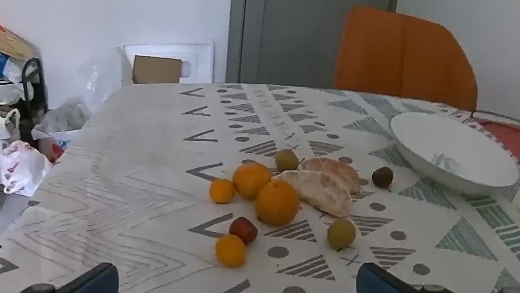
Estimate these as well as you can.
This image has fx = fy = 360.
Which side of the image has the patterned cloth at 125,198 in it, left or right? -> left
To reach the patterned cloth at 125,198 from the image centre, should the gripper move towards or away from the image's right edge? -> away from
